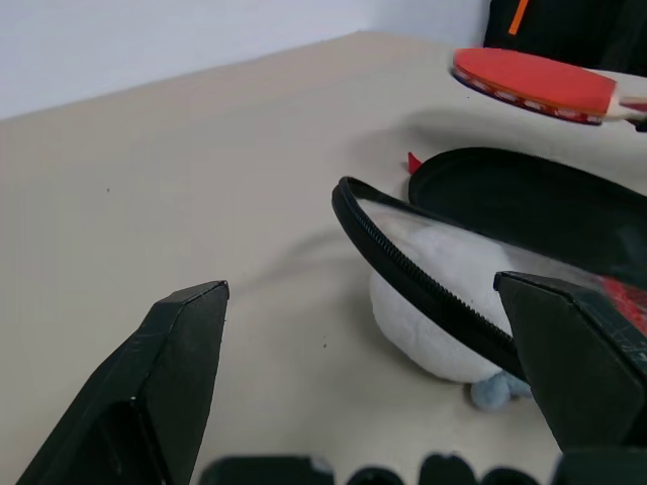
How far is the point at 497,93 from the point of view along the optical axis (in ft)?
0.974

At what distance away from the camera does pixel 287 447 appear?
0.168 metres

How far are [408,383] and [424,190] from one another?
0.578ft

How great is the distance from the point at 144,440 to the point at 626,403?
0.075m

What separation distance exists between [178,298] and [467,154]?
0.337m

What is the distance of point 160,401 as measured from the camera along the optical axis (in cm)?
6.3

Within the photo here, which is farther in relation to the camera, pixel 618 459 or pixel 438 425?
pixel 438 425

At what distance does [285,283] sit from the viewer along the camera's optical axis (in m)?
0.241

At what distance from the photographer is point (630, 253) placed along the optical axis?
0.281 metres

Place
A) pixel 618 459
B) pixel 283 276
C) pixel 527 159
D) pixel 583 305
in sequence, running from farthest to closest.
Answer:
pixel 527 159, pixel 283 276, pixel 583 305, pixel 618 459

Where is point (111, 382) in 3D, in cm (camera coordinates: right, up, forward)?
(-3.2, -2.2, 6.1)

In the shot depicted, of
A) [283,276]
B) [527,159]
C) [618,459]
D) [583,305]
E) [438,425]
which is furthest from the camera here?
[527,159]

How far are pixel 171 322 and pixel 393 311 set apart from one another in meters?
0.103

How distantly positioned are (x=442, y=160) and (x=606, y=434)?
1.028 feet

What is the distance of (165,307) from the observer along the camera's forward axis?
3.02 inches

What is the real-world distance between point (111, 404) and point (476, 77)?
32.5cm

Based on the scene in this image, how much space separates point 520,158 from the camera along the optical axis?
0.369 meters

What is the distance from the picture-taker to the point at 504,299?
0.103 metres

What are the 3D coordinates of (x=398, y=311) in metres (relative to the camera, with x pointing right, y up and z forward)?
(0.029, -0.027, 0.156)

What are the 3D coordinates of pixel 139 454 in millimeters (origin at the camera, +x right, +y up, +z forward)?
(-28, -33, 61)

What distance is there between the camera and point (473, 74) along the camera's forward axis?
1.005 feet

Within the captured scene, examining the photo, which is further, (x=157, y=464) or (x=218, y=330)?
(x=218, y=330)

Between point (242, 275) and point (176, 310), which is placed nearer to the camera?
point (176, 310)
